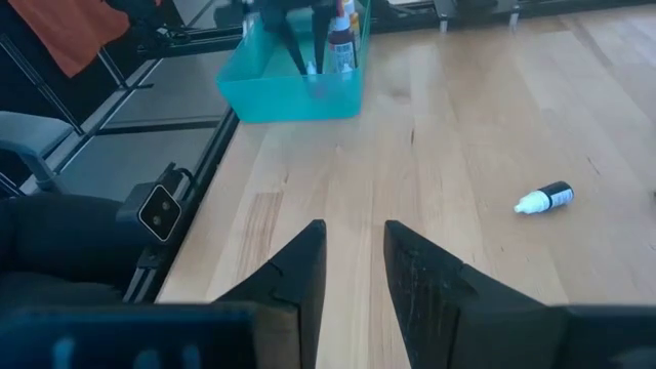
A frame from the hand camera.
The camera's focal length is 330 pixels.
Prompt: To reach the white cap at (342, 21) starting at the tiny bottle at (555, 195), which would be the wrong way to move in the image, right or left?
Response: right

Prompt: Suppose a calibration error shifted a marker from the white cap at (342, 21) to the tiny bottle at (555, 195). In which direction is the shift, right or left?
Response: right

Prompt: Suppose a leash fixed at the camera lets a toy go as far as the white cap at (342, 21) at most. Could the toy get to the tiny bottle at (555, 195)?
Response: yes

